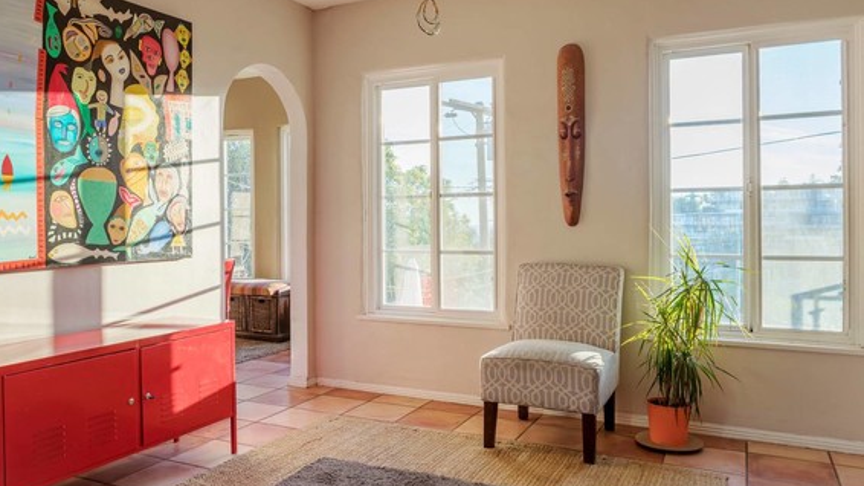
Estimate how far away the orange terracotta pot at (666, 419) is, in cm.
361.1
